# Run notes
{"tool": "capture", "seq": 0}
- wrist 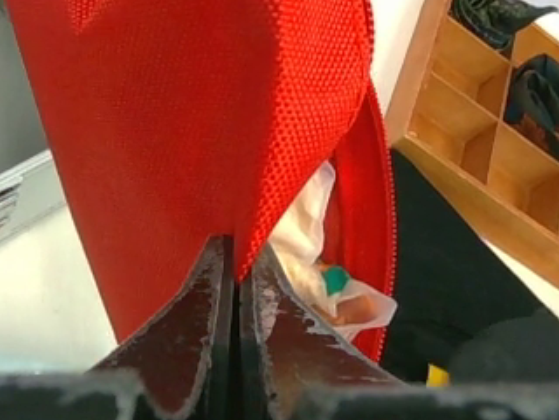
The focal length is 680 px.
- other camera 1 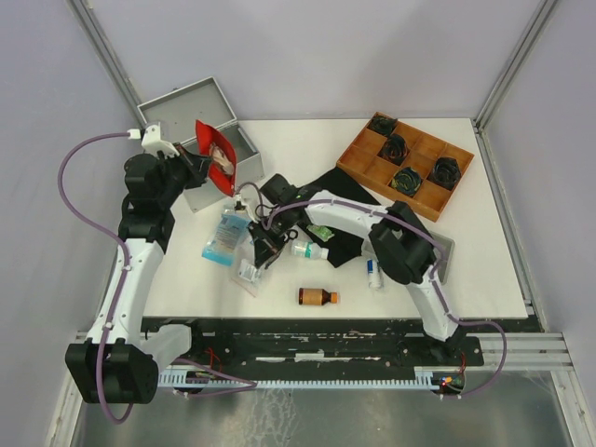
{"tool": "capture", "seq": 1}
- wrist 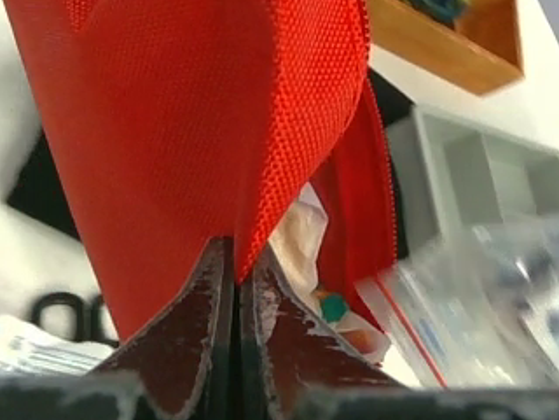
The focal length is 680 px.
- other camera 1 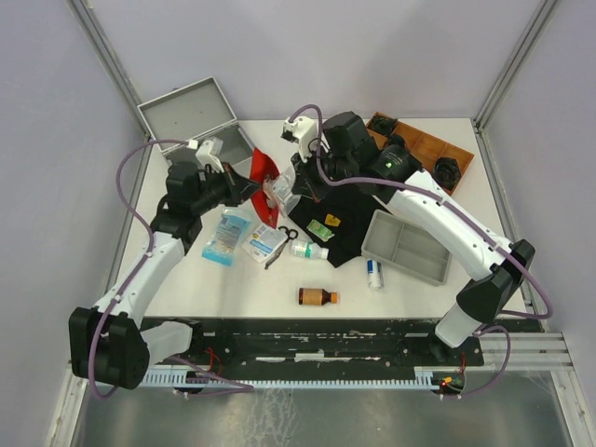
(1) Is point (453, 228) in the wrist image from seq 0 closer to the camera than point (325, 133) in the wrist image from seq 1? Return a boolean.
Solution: False
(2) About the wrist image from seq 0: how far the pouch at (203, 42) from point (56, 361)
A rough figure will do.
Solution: 33 cm
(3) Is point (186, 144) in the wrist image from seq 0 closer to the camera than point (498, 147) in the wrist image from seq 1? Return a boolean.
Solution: True
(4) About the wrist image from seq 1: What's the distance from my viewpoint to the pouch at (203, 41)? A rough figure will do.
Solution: 13 cm
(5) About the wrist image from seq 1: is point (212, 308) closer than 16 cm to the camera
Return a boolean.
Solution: True
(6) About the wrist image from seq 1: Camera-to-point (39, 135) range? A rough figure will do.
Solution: 35 cm
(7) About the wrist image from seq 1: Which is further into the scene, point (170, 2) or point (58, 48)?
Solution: Point (58, 48)
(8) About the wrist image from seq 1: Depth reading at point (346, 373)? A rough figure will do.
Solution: 8 cm
